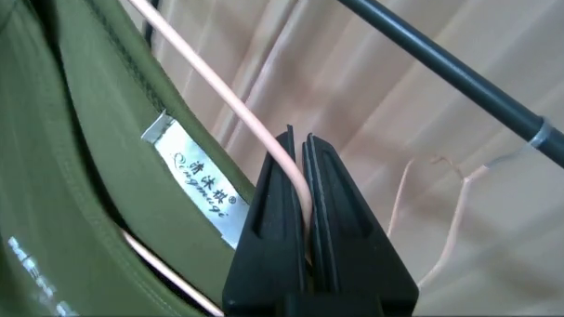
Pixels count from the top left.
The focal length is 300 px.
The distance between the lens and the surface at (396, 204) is 60 centimeters.
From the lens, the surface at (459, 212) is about 53 centimeters away.
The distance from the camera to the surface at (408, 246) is 62 centimeters.
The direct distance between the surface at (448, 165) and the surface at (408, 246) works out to 21 centimeters.
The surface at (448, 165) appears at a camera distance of 50 centimeters.
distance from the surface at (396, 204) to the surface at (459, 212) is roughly 11 centimeters
